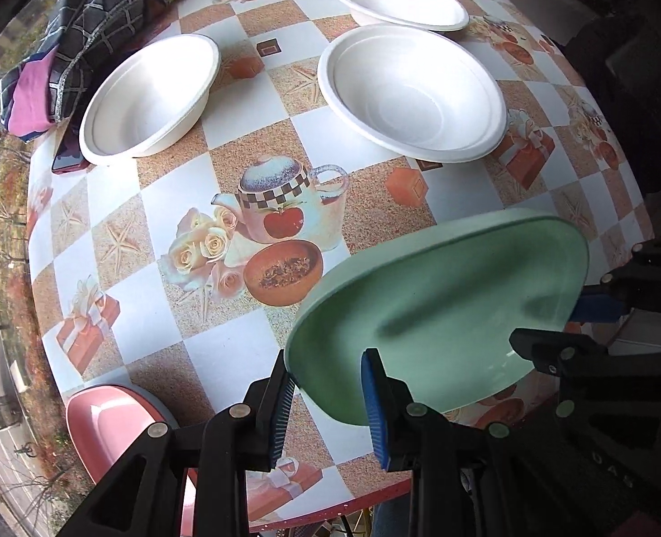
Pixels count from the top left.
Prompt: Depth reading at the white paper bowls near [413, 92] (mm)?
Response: 233

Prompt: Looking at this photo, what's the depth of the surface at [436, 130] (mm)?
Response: 230

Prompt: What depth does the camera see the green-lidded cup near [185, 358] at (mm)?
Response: green-lidded cup not found

